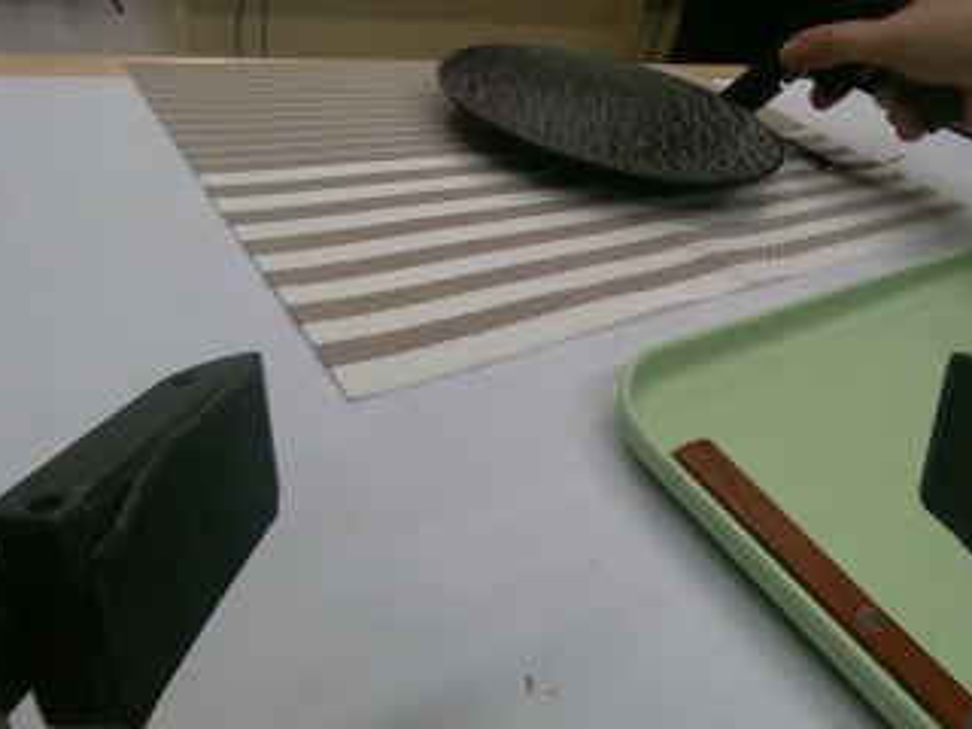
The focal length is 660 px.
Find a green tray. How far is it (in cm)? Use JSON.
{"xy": [803, 384], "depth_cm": 24.1}
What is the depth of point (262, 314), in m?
0.214
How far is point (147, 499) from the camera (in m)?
0.062
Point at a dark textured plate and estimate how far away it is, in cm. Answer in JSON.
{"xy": [596, 110], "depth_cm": 42.3}
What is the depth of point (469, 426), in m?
0.194
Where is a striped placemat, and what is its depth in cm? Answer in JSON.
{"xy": [451, 250], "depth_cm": 26.9}
